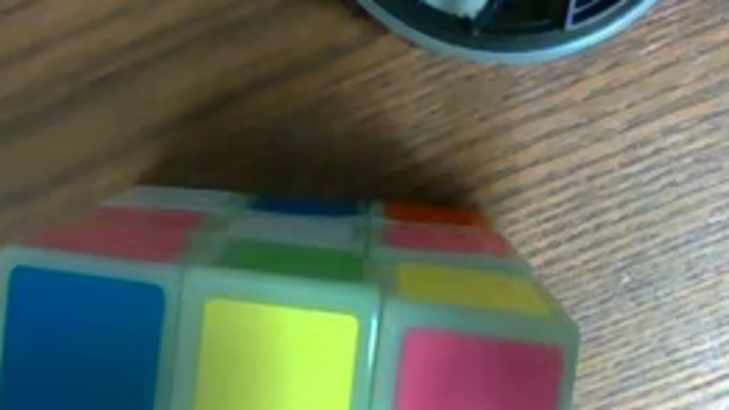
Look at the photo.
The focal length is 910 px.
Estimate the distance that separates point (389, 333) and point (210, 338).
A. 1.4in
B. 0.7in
B
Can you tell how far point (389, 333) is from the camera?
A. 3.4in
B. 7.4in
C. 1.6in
A
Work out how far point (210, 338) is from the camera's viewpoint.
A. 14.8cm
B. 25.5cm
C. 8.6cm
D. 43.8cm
C
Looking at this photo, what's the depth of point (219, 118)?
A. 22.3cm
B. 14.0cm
B
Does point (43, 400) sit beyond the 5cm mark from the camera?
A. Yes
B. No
A
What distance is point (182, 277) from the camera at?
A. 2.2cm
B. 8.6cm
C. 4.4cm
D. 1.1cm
B
